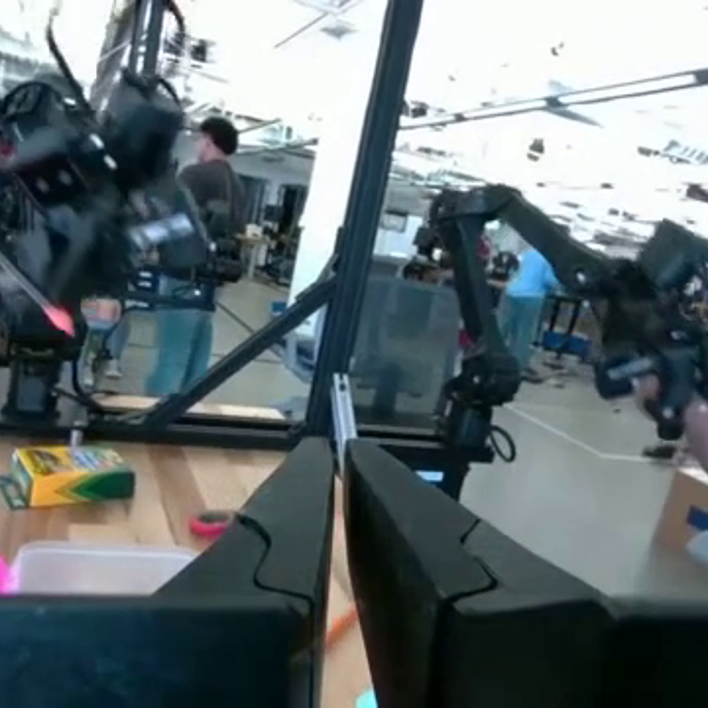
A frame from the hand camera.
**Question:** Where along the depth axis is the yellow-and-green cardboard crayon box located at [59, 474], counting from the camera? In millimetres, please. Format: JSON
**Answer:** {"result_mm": 577}

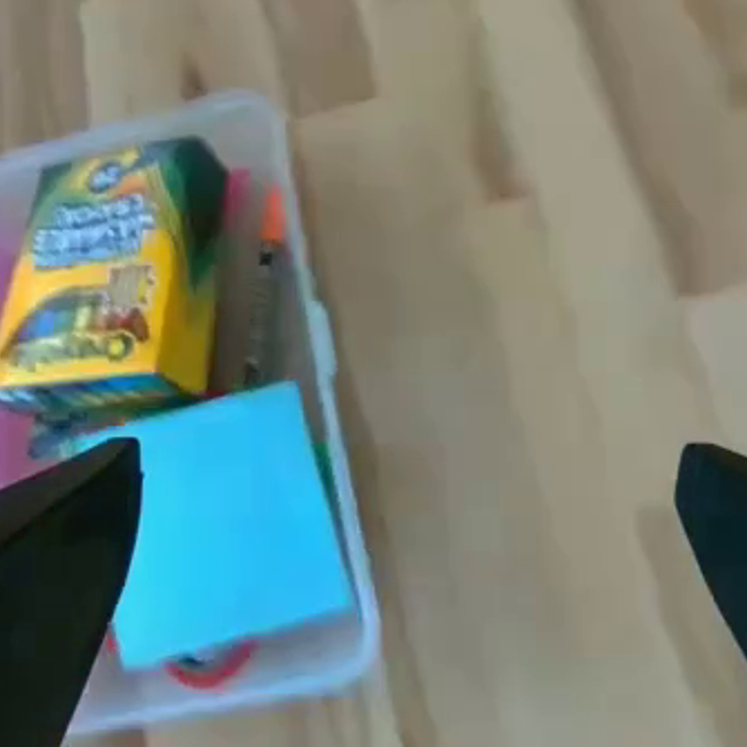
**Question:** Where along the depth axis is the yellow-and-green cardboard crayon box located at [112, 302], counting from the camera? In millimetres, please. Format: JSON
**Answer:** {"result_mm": 244}

